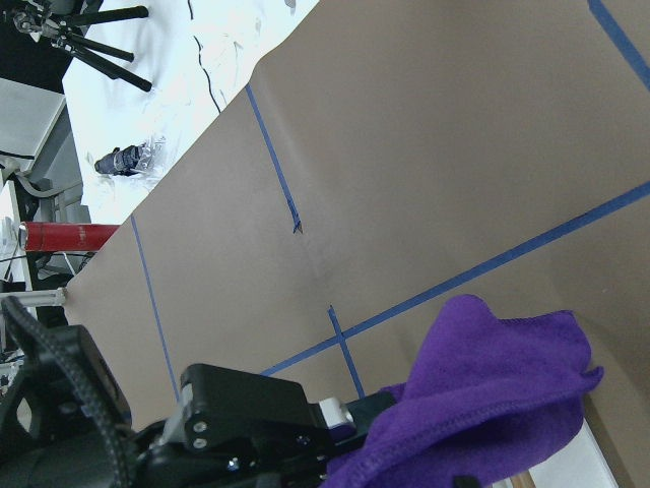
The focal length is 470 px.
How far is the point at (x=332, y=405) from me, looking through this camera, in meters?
Approximately 0.239 m
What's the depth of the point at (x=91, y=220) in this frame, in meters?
Approximately 1.276 m
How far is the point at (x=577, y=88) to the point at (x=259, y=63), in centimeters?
Approximately 44.3 cm
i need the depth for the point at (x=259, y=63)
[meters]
Approximately 0.691 m
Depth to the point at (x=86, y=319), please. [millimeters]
Approximately 1101 mm
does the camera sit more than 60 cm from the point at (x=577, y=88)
No
